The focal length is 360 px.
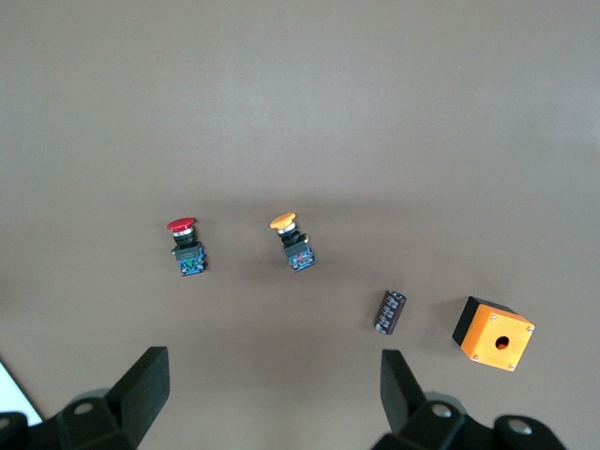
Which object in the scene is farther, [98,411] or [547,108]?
[547,108]

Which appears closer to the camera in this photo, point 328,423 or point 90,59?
point 90,59

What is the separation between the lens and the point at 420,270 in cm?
55.3

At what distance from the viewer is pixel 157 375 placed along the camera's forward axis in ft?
0.464

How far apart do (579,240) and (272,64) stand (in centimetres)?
52.9

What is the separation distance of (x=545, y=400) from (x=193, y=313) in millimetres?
604

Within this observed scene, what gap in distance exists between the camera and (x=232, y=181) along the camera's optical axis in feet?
1.692

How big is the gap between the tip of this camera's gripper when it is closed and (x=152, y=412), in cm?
5.5

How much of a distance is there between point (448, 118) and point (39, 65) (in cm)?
55.8

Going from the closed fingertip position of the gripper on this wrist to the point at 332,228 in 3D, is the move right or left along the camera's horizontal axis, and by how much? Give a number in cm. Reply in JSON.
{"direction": "right", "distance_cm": 5.5}

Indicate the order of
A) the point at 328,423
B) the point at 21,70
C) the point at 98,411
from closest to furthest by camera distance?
1. the point at 98,411
2. the point at 21,70
3. the point at 328,423

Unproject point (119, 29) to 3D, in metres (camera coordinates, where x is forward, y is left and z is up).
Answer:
(0.471, 0.240, 0.258)

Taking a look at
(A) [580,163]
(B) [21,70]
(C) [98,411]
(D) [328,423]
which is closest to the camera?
(C) [98,411]

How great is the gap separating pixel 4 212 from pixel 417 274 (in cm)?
61.1

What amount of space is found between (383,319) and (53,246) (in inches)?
19.67

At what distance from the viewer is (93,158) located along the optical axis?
0.503 metres

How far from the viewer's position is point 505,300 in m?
0.569

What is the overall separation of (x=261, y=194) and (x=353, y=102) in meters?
0.182

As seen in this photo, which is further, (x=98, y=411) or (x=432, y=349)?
(x=432, y=349)

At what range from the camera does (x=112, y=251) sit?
0.531 m

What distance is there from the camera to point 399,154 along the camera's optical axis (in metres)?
0.516

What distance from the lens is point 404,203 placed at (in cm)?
53.1

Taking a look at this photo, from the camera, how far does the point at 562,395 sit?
60.9 centimetres

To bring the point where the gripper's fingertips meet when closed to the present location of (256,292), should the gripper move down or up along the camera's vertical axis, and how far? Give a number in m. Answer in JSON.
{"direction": "down", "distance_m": 0.041}

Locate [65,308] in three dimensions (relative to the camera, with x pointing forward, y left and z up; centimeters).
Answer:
(54.6, 36.0, -12.5)

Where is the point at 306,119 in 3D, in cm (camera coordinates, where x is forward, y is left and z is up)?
(50.2, -0.5, 14.8)

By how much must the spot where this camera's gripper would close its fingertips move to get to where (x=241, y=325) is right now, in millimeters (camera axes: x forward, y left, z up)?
(398, 84, -94)
